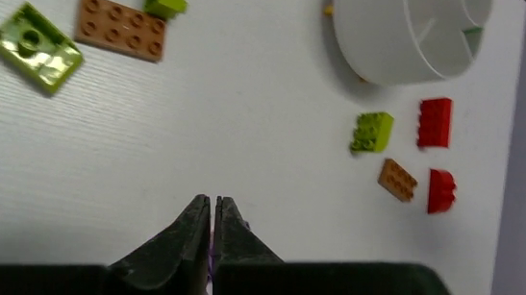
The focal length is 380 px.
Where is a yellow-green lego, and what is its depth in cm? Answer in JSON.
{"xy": [374, 125], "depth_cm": 40.9}
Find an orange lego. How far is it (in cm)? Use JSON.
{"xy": [112, 26], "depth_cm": 26.4}
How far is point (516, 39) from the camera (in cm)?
65.9
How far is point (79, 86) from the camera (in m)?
0.263
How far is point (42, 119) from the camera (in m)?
0.251
